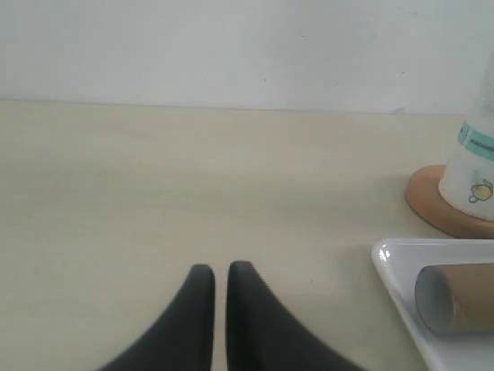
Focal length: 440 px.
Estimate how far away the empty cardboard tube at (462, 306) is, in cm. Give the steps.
Actual span ≈ 4.8 cm
Edge pixels: (461, 265), (464, 335)
Apparent span = √((464 − 461)² + (335 − 265)²) = 70 px
Distance from the camera = focal length × actual span ÷ apparent span = 440 × 4.8 ÷ 70 = 30.2 cm
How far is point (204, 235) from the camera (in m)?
0.415
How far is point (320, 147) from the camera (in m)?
0.584
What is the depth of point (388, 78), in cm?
66.3
